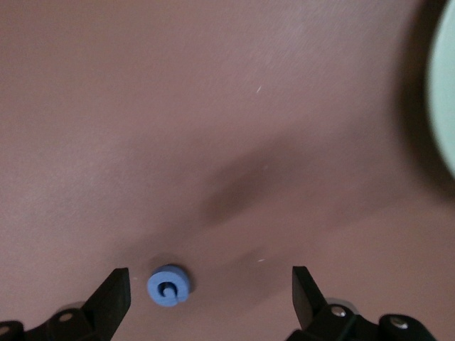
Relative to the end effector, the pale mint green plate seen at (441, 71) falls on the right.
